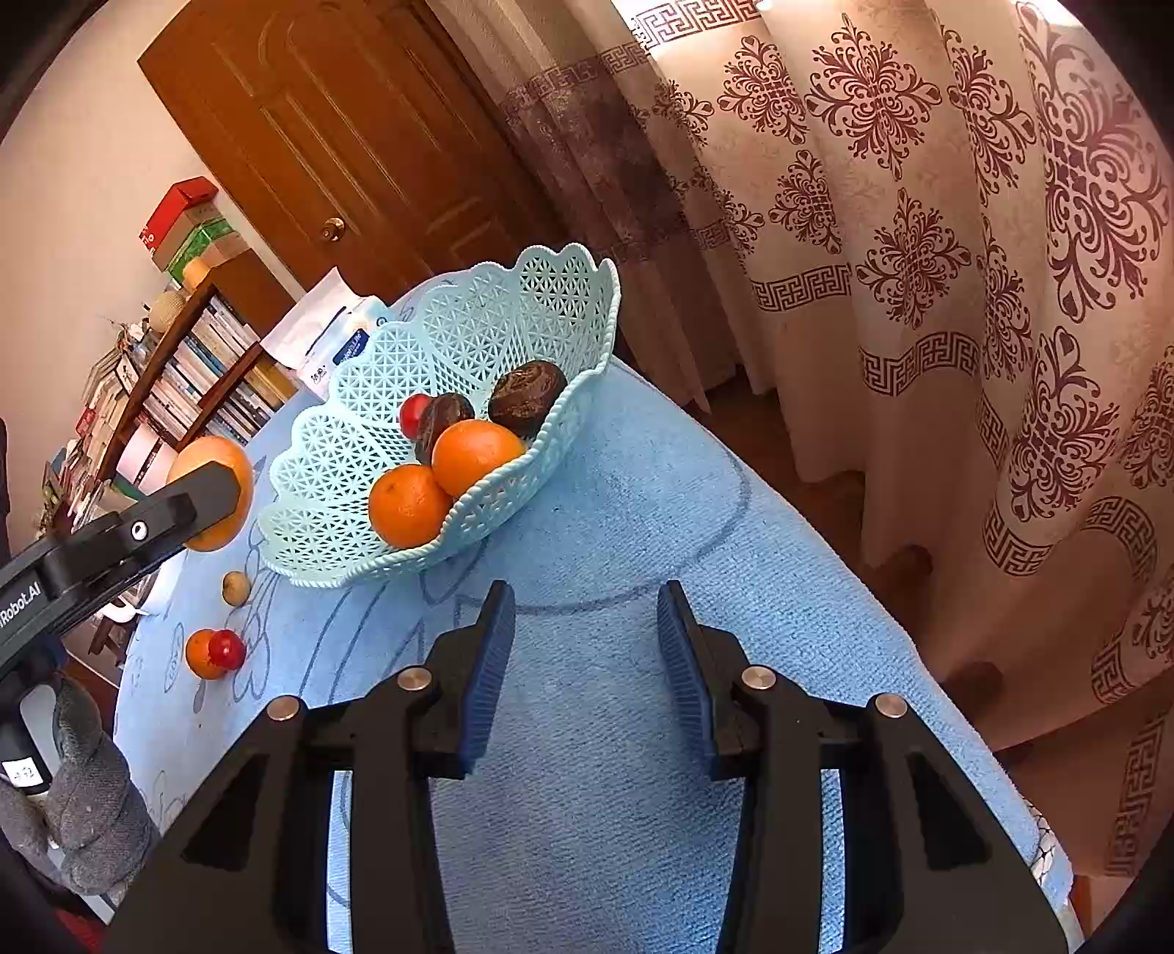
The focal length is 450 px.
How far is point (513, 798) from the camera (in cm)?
10.8
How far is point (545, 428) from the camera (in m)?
0.128
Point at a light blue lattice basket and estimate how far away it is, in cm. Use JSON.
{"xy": [552, 306], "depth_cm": 23.8}
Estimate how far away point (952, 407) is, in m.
0.388
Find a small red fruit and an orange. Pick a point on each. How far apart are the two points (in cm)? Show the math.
Small red fruit: at (405, 422), depth ~ 24.8 cm
Orange: at (470, 448), depth ~ 17.3 cm
Gap across the image ~ 6.3 cm
Depth gap = 24.8 - 17.3 = 7.5 cm
Total distance = sqrt(gap across the image**2 + depth gap**2) = sqrt(6.3**2 + 7.5**2) = 9.8 cm
